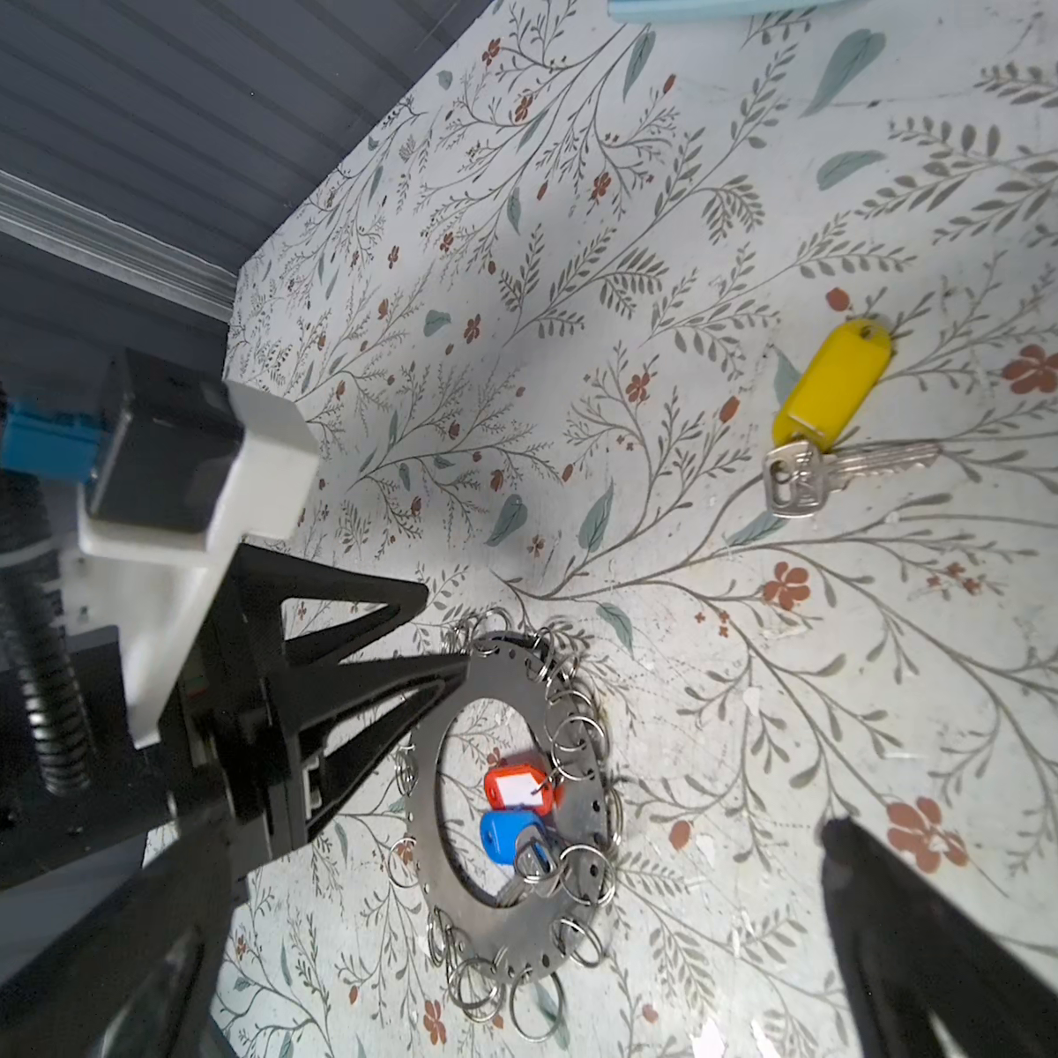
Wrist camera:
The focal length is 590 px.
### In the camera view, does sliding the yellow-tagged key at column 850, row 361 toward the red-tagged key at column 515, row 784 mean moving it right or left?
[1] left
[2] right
1

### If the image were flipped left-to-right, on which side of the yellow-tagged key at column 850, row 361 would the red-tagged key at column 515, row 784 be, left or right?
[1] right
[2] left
1

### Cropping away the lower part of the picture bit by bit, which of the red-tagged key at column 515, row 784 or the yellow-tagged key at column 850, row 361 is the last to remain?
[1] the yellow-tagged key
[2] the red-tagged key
1

